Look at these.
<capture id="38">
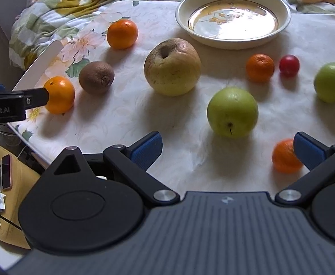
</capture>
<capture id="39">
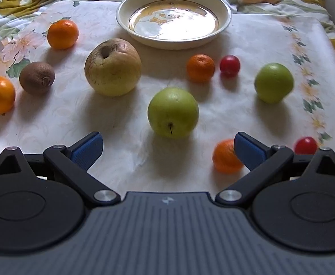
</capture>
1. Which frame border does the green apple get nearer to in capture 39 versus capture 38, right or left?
left
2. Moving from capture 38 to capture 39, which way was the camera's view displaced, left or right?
right
